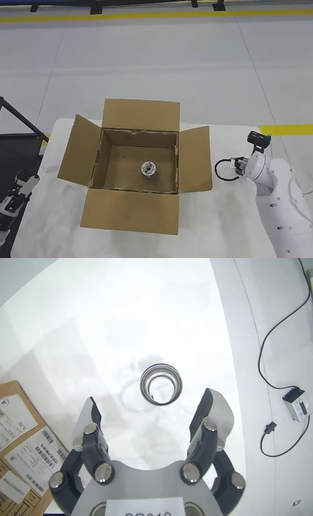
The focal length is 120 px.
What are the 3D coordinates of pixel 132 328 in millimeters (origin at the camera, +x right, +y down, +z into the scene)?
(-33, -93, 187)

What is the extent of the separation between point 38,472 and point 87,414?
9.26 inches

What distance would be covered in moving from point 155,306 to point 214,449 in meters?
0.196

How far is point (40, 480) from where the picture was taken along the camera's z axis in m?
0.198

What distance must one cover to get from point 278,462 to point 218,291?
1.529 meters

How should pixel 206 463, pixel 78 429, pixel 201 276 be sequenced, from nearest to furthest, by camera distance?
pixel 206 463 → pixel 78 429 → pixel 201 276

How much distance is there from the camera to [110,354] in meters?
0.201

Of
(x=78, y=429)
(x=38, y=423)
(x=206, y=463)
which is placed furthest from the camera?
(x=38, y=423)

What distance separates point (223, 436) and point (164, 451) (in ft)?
0.717

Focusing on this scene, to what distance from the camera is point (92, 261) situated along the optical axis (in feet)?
0.525

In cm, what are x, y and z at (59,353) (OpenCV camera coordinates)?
(-16.7, -5.7, 20.3)

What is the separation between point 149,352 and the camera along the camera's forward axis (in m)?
0.198

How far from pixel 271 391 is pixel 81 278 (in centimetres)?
115.6

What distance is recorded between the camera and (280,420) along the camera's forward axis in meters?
0.837

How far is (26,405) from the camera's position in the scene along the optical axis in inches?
8.62

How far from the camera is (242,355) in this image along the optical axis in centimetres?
74.5

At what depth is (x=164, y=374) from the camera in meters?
0.117

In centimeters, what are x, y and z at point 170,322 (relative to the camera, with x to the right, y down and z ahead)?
(2.7, -9.9, 18.3)

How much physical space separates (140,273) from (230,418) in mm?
221

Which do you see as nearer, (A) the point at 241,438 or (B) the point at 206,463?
(B) the point at 206,463

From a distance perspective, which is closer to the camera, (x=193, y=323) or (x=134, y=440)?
(x=193, y=323)

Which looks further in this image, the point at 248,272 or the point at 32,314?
the point at 248,272

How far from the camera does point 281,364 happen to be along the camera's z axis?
29.12 inches
